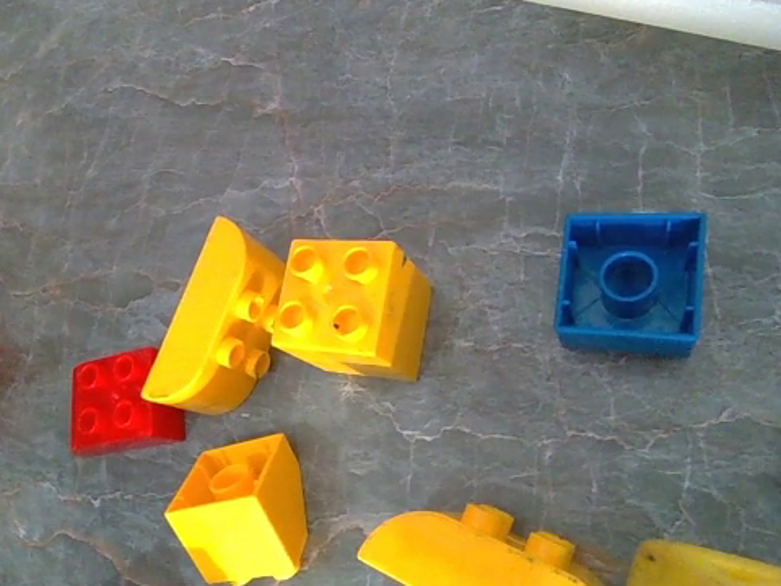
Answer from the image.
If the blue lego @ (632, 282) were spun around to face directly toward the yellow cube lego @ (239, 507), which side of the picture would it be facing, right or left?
left
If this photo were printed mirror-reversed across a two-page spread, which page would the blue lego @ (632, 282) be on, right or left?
left
